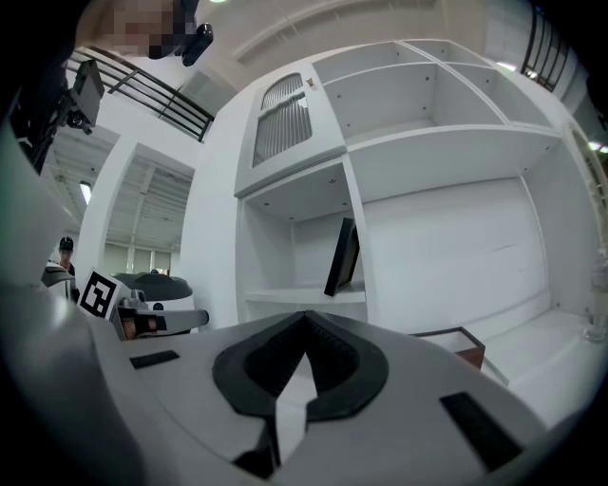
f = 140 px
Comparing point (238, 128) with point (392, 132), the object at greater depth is point (238, 128).
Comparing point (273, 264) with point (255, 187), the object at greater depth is point (273, 264).
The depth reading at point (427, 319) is 30.8 centimeters.
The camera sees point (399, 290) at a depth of 36.5 centimeters.
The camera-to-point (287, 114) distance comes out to 33.7 centimeters.
